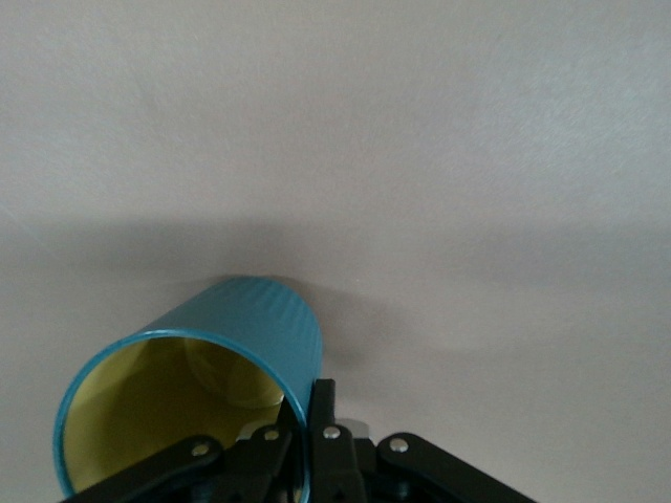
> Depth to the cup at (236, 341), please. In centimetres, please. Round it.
about 13 cm
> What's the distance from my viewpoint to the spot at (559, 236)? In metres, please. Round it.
about 0.20 m
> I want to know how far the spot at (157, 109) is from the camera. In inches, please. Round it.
about 8 in
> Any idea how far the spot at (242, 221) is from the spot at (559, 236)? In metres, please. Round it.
about 0.16 m
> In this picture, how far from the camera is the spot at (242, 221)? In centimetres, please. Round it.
about 22 cm
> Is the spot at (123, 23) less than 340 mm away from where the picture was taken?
yes
